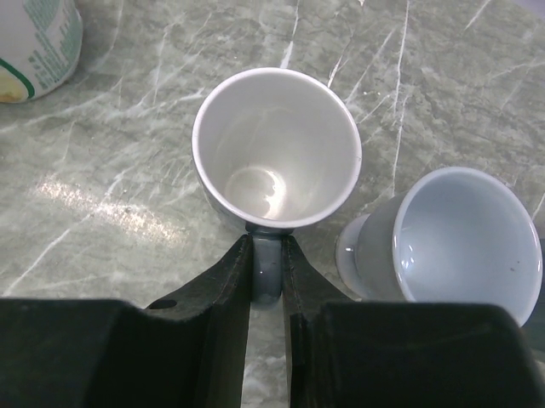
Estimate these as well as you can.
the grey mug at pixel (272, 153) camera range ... 18 centimeters.
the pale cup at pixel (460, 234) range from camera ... 19 centimeters.
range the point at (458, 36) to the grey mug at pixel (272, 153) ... 25 centimeters.
